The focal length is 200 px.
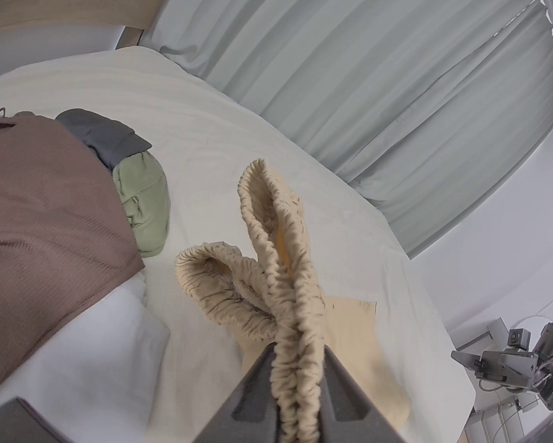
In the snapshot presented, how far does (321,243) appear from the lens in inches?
19.54

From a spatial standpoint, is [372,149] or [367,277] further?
[372,149]

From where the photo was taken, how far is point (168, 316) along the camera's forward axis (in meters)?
0.19

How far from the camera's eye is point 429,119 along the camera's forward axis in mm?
1048

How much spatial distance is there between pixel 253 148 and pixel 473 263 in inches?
82.68

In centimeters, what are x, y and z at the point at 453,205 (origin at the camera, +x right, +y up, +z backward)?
(162.5, 18.1, -148.5)

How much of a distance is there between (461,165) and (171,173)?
6.327ft

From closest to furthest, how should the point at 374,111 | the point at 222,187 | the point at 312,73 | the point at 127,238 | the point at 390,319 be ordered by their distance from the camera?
1. the point at 127,238
2. the point at 222,187
3. the point at 390,319
4. the point at 312,73
5. the point at 374,111

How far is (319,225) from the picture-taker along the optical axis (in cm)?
56.1

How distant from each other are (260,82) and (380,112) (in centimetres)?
72.3

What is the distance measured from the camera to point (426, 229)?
5.492 ft

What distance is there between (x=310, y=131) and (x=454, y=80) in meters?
0.98

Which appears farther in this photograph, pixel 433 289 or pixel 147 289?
pixel 433 289

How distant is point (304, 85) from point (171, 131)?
33.52 inches

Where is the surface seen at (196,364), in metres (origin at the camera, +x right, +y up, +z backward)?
(-0.083, -0.140, -0.169)

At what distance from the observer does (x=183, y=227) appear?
0.28 metres

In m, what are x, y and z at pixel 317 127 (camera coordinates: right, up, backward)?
(0.234, 0.553, -1.128)

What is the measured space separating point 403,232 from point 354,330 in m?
1.75

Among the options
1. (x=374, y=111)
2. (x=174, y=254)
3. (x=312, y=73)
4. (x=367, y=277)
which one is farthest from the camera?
(x=374, y=111)

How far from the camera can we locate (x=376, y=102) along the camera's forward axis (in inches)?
40.76

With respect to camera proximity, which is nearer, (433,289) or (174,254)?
(174,254)

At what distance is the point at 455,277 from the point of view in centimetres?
145.6

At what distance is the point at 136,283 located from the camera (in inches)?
6.76
